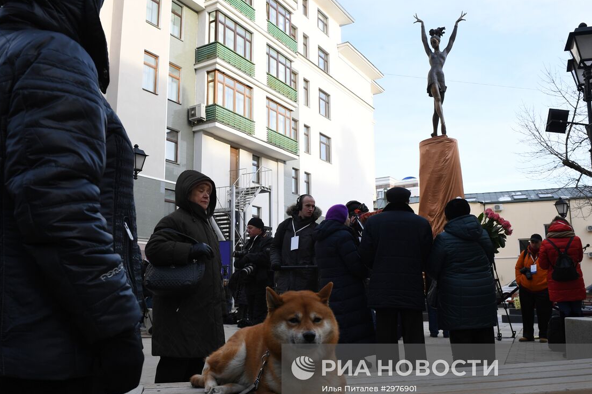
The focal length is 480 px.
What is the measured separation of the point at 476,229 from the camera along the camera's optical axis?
5581mm

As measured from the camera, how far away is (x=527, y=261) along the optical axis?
33.1 ft

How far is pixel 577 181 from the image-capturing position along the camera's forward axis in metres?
23.1

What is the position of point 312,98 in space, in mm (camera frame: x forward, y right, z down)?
(35375, 1228, -7218)

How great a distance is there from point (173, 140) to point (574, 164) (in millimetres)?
19536

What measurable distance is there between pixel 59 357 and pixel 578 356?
22.1 feet

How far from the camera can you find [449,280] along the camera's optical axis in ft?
18.3

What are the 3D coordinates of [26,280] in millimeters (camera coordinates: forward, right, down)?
(1396, -809, 249)

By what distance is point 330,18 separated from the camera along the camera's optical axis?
38.9 m

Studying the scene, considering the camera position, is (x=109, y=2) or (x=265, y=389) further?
(x=109, y=2)

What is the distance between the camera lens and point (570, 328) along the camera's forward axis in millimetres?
6776

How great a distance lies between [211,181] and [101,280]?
2825mm

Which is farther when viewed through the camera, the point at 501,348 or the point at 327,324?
the point at 501,348

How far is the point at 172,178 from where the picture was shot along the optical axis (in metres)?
24.1

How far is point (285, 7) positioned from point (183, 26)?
9175mm

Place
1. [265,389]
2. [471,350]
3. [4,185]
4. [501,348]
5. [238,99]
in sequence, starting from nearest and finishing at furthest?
[4,185] → [265,389] → [471,350] → [501,348] → [238,99]

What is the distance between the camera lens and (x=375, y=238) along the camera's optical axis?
555 cm

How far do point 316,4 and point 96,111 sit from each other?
38.5 metres

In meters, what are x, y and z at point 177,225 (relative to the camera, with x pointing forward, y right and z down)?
(3.89, -0.98, 0.24)

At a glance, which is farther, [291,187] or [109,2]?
[291,187]

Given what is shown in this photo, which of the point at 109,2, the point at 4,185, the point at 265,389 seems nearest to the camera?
the point at 4,185

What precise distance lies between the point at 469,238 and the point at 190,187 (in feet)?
11.1

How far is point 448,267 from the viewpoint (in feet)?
18.4
